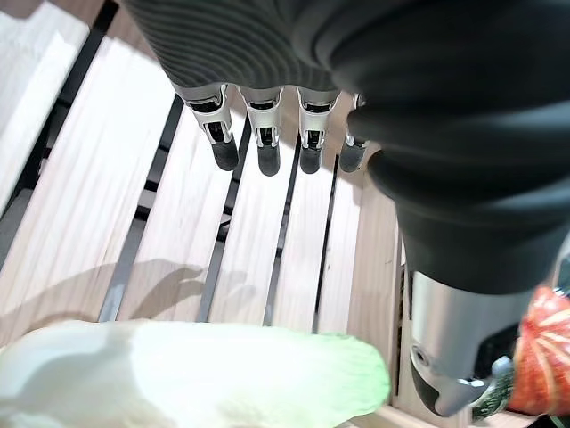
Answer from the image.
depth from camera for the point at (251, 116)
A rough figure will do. Approximately 15cm.
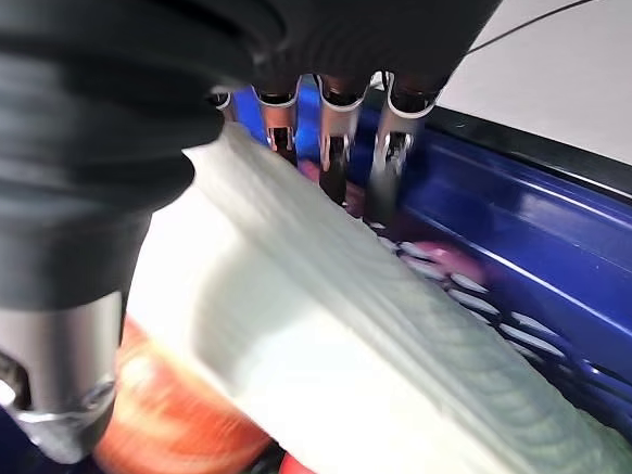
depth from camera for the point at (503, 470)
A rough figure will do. Approximately 10cm.
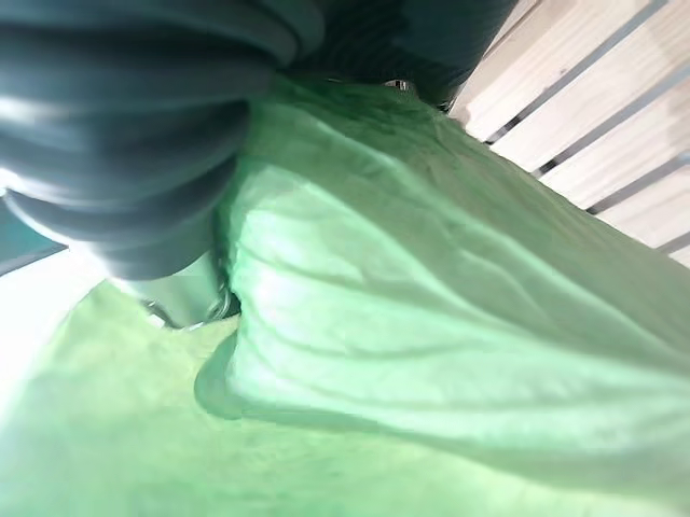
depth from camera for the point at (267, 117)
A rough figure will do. Approximately 9cm.
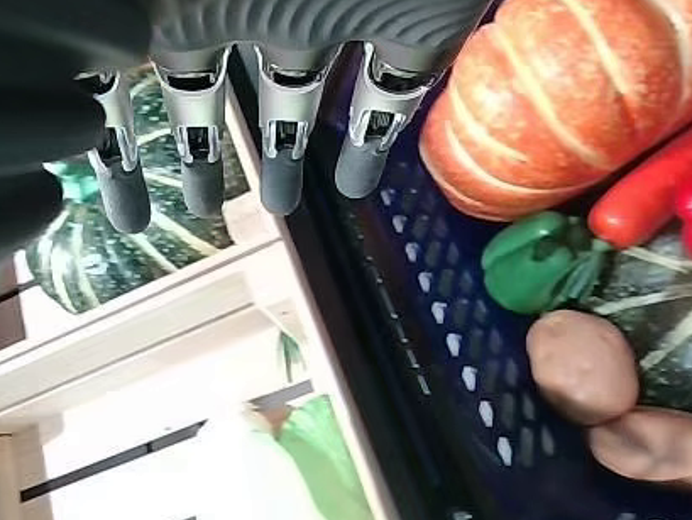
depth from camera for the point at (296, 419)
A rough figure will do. Approximately 40cm.
